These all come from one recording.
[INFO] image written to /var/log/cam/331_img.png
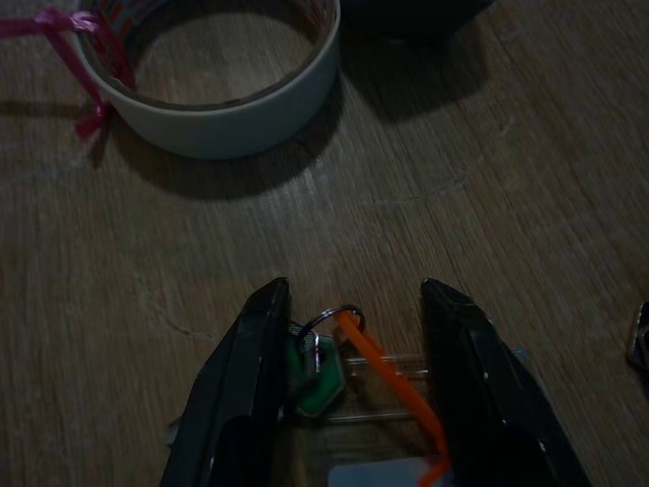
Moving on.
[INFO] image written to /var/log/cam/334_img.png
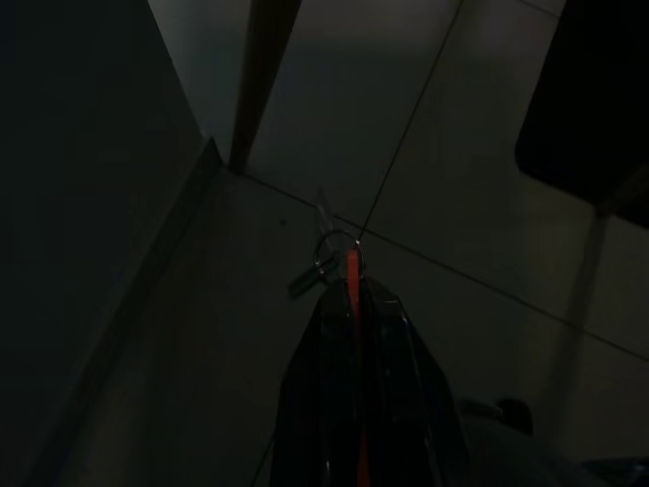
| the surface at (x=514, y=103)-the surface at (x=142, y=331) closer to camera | the surface at (x=142, y=331) |
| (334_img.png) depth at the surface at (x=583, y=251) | 74.4 cm |
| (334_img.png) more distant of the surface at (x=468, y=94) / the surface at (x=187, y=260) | the surface at (x=468, y=94) |
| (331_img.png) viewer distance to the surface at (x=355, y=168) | 12.5 cm |
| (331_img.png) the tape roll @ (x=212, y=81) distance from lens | 13.3 cm |
